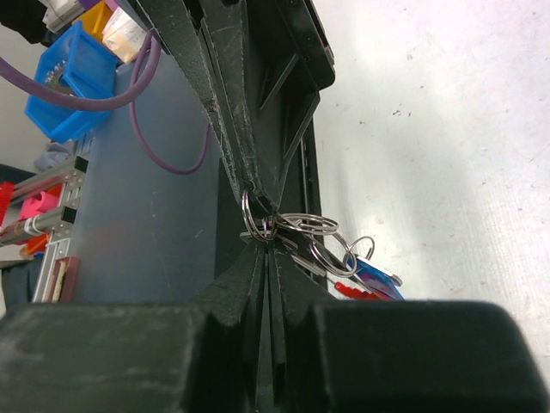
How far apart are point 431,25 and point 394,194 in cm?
23.5

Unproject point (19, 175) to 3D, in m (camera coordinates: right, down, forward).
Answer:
(-1.788, -0.207, 2.356)

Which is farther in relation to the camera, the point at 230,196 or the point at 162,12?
the point at 230,196

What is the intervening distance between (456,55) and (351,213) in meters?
0.23

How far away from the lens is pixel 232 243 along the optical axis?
46.0 centimetres

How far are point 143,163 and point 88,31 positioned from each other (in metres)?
0.47

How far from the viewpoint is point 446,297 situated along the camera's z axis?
31.3 cm

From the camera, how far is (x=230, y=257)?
0.45 m

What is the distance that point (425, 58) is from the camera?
41.6cm

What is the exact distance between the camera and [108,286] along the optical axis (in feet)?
1.83

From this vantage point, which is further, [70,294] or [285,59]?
[70,294]

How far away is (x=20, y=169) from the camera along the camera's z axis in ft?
8.05

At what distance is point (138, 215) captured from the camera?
0.59m

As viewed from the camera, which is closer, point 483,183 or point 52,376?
point 52,376

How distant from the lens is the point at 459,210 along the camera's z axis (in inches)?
13.18

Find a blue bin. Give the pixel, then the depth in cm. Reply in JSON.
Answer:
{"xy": [66, 79], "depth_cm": 67.5}

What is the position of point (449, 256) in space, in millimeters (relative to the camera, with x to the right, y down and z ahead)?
(170, 50, 324)

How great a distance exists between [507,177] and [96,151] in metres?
0.75
